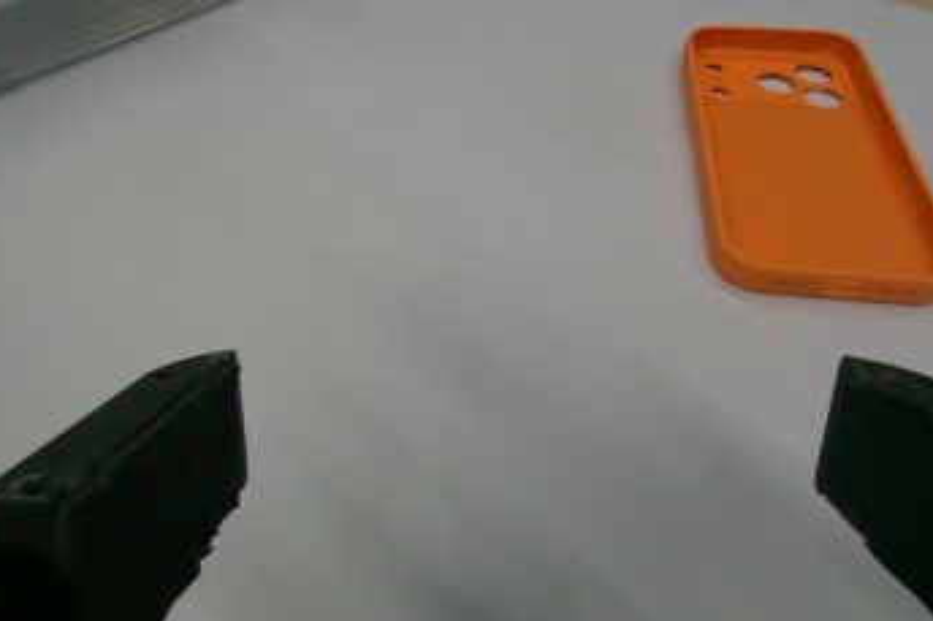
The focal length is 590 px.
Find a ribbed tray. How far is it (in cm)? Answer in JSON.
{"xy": [47, 39], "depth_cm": 30.7}
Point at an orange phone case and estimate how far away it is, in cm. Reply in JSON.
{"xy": [820, 164], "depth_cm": 22.2}
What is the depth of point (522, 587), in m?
0.134
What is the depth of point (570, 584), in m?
0.134
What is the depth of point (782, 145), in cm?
23.0
